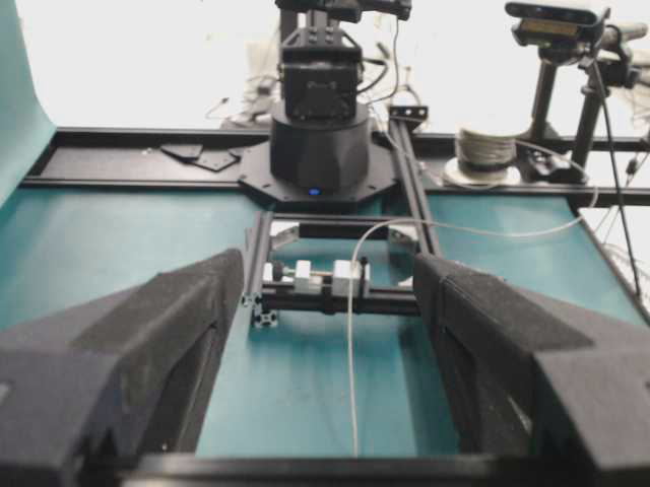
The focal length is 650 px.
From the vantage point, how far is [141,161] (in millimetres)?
907

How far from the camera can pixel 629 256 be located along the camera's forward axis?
2.167 ft

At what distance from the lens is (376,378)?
1.763 ft

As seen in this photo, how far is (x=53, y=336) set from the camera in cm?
10.4

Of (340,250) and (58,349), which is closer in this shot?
(58,349)

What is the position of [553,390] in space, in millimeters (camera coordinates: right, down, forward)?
(33, 21, 88)

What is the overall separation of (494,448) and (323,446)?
0.373 meters

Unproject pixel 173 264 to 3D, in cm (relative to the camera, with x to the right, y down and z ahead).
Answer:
(-14.8, 2.7, 68.1)

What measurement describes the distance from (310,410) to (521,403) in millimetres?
424

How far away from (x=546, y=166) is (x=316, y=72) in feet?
1.152

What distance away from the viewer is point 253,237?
0.670m

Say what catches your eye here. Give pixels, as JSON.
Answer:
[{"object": "wire spool", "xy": [482, 151]}]

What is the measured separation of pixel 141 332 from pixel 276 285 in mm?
484

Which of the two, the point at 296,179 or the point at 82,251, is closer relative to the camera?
the point at 82,251

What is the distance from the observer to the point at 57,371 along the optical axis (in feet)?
0.304

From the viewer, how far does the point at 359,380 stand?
1.758 ft

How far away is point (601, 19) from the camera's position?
705 mm

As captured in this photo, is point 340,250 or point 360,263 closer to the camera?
point 360,263
